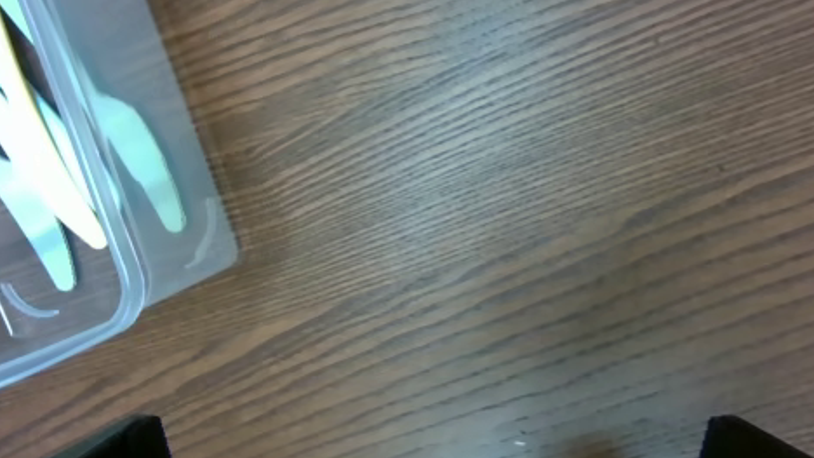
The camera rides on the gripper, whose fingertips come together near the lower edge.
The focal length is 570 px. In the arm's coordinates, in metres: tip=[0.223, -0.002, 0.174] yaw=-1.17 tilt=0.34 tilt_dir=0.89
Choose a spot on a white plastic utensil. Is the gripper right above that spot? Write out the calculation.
White plastic utensil: at (33, 216)
Spot straight below the gripper: (488, 263)
Error right in the picture ≈ -0.254 m
Error up in the picture ≈ 0.019 m
Picture right, in the arm's axes = (cos(yaw), sin(yaw)) = (cos(-1.17), sin(-1.17)) = (0.390, -0.921)
Picture up, in the arm's axes = (-sin(yaw), cos(yaw)) = (0.921, 0.390)
Move = error right × picture right + error up × picture up = -0.254 × (0.390, -0.921) + 0.019 × (0.921, 0.390) = (-0.082, 0.241) m
Target = tip + move = (0.223, -0.002) + (-0.082, 0.241) = (0.141, 0.239) m
Distance to move = √((-0.082)² + 0.241²) = 0.255 m
Lined up (within 0.02 m)? 0.255 ≥ 0.02, so no
